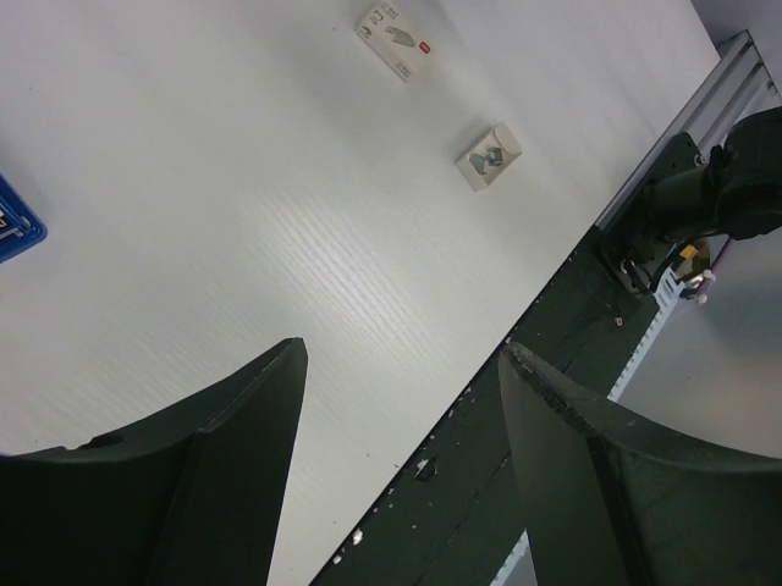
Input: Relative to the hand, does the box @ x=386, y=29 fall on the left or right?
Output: Left
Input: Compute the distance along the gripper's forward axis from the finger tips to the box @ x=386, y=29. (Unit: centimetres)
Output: 28.2 cm
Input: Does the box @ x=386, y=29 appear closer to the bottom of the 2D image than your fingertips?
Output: No
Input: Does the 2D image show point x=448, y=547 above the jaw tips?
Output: No
